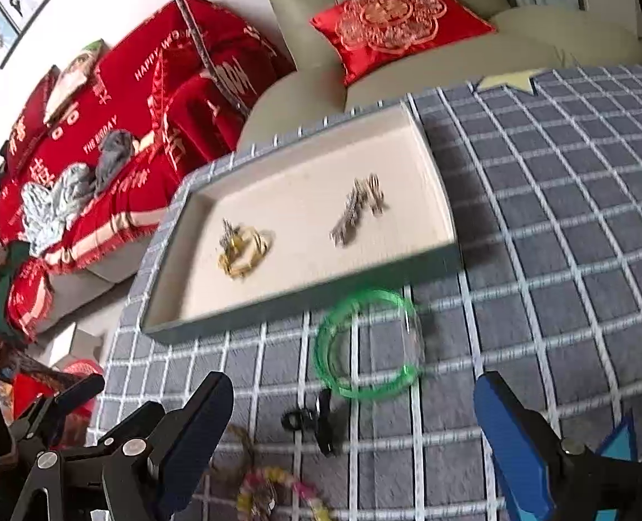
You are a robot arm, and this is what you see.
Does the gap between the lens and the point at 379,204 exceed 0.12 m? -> yes
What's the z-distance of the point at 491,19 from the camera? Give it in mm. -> around 725 mm
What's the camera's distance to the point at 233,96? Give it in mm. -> around 840 mm
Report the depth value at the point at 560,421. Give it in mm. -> around 134 mm
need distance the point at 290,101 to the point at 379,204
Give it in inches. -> around 22 in
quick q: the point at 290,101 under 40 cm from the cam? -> no
